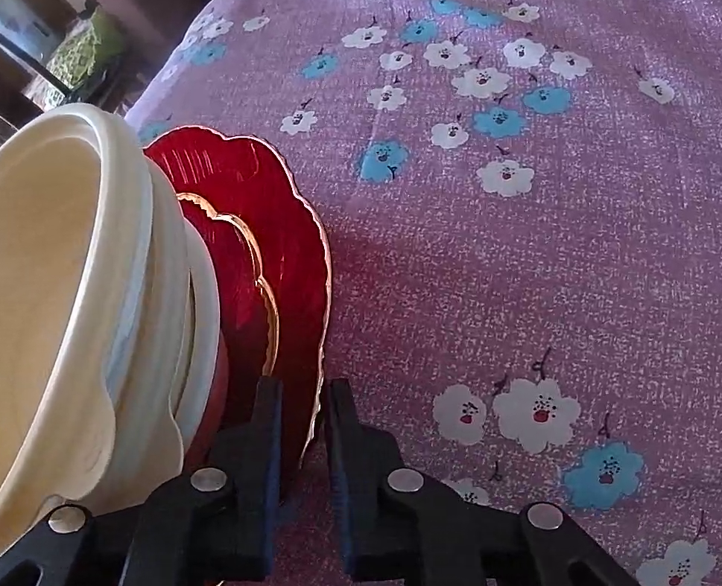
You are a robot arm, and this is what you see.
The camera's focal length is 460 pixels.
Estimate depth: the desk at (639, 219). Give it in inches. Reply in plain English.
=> Close to 5.5 inches.
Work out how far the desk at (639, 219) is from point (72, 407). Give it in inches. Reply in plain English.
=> That's roughly 6.9 inches.
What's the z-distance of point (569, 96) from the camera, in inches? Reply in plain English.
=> Roughly 6.7 inches from the viewpoint.
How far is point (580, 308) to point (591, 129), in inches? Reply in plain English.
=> approx 3.1 inches
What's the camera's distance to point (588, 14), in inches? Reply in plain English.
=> It's roughly 7.2 inches from the lens.
